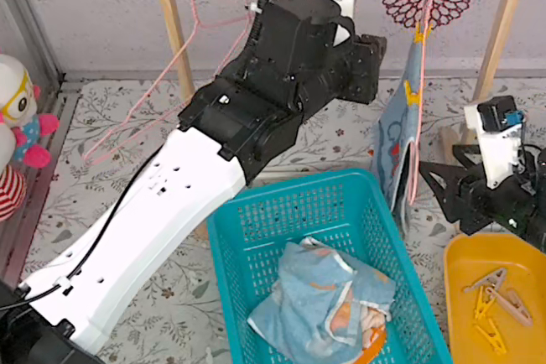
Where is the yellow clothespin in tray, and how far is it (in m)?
(489, 331), 0.893 m
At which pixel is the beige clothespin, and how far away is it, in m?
(509, 299), 0.920 m
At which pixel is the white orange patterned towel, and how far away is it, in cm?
(374, 322), 89.1 cm
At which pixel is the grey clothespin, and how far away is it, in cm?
(493, 278), 94.8 cm
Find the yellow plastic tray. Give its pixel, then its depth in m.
(510, 321), 0.905 m
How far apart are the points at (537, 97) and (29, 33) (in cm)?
97.4
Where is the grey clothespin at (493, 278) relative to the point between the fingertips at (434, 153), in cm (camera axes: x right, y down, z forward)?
12.5, 19.7, 20.0
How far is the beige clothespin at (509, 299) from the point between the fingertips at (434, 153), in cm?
31.4
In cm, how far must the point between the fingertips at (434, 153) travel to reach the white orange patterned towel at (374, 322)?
29.1
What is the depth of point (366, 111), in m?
1.187
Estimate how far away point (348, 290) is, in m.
0.869
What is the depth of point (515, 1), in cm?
76.2
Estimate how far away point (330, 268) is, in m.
0.822
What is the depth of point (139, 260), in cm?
46.8
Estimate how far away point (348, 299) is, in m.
0.864
